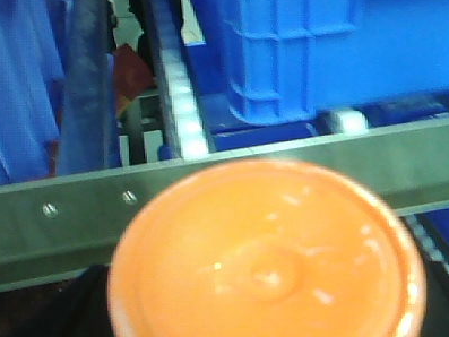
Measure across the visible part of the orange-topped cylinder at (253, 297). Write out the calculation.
True size ≈ 4.8 cm
Opposite edges: (108, 297), (425, 297)
Size in the image = 425 - 108 = 317 px
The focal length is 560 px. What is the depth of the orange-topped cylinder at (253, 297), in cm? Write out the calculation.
Depth = focal length * true size / size in the image = 560 * 4.8 / 317 = 8.5 cm
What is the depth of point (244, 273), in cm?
8.6
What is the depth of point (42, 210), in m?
0.407
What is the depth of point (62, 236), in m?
0.421
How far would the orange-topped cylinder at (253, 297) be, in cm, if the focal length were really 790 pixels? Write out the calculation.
Depth = focal length * true size / size in the image = 790 * 4.8 / 317 = 12.0 cm
